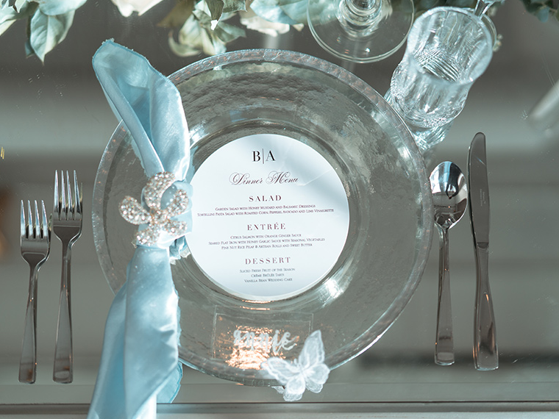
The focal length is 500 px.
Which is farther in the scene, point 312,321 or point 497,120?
point 497,120

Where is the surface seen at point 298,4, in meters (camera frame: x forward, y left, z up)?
(0.66, -0.02, 0.27)

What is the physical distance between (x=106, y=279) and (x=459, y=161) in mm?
449

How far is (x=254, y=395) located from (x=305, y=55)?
15.4 inches

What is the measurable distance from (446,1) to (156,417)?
2.03ft

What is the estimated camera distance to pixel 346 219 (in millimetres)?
571

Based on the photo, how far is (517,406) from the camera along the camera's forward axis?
1.84ft

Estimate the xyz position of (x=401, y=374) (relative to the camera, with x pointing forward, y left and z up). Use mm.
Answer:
(575, -140, -189)

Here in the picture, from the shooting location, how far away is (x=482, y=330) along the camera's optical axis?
57 cm

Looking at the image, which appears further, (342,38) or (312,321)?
(342,38)

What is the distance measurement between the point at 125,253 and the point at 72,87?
243 mm

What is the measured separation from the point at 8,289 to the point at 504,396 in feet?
1.92

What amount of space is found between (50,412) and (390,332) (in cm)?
39

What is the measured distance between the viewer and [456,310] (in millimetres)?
586

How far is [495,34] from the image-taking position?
669 millimetres

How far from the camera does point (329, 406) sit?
0.56 metres

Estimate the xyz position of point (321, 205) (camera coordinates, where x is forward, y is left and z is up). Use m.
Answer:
(0.57, -0.05, 0.00)

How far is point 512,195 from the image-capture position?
63 centimetres

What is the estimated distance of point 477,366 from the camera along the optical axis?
22.5 inches

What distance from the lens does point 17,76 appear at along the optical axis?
643 mm
